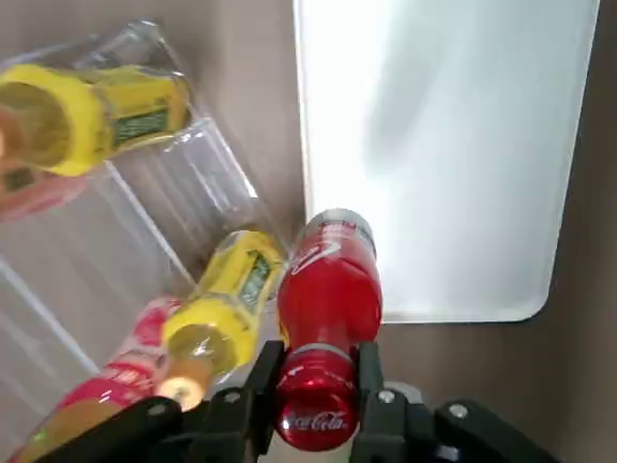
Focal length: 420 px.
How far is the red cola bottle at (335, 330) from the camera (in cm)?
17.8
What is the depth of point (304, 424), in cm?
12.2
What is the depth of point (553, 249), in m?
0.452
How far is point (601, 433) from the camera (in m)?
0.546
